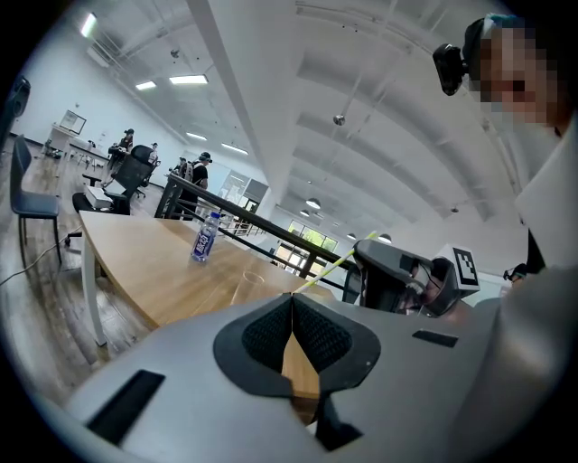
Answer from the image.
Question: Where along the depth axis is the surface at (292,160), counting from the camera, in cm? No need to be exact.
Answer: About 485 centimetres.

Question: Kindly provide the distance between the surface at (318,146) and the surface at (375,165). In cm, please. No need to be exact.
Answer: About 177 centimetres.

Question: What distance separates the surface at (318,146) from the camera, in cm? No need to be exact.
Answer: About 373 centimetres.

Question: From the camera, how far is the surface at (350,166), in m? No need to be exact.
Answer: About 3.82 metres.

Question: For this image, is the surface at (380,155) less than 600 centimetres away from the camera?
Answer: Yes.

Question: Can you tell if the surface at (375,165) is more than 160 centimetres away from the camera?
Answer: Yes.

